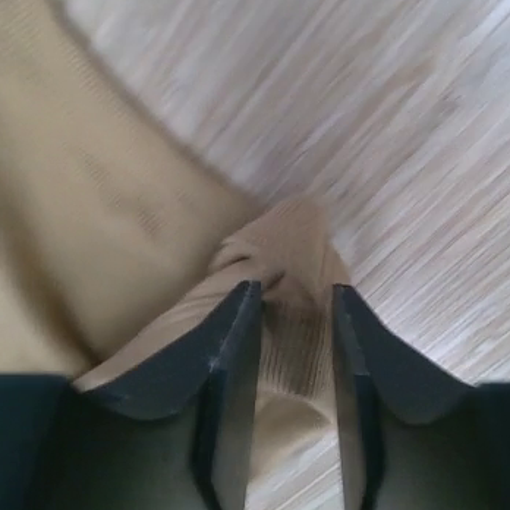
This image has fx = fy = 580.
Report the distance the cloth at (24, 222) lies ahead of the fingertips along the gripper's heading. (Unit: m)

0.054

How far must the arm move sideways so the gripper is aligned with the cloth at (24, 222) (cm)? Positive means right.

-10.0

